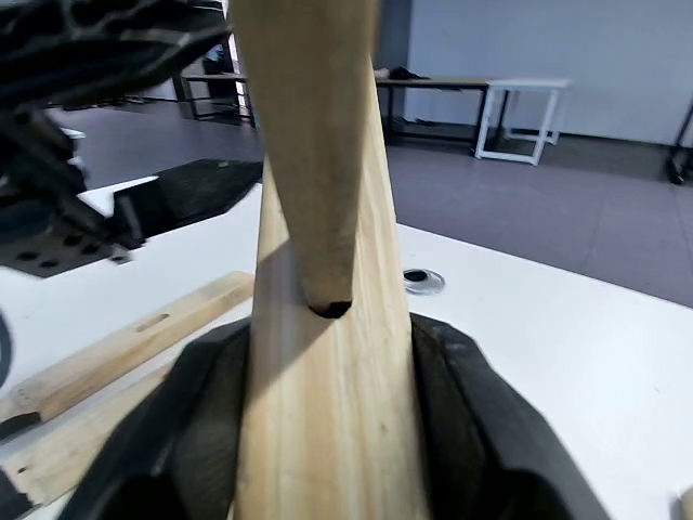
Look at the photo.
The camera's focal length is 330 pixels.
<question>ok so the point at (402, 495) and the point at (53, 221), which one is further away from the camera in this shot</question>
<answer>the point at (53, 221)</answer>
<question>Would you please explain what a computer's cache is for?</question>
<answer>A cache keeps frequently used data close at hand so that it can be accessed more quickly.</answer>
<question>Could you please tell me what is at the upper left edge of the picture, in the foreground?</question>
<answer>Part of a black robotic gripper</answer>
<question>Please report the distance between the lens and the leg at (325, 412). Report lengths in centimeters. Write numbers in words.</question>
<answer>seven centimetres</answer>
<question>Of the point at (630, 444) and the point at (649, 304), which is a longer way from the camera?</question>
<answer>the point at (649, 304)</answer>
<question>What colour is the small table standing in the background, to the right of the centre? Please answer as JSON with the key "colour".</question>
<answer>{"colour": "white"}</answer>
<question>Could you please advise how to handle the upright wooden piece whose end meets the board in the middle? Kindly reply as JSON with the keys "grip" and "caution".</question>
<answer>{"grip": "Hold it firmly by its sides and keep it steady", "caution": "Move it gently so that its end and the board are not damaged"}</answer>
